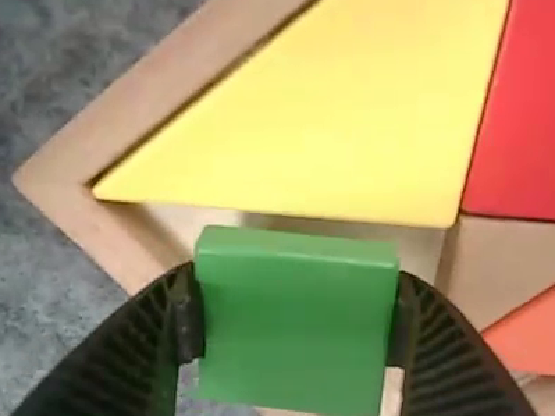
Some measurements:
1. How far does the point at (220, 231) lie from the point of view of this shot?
Its depth is about 11.7cm.
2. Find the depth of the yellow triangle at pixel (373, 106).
Close to 11.5cm.
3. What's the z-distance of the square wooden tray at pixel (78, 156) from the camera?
The square wooden tray at pixel (78, 156) sits about 11.9cm away.
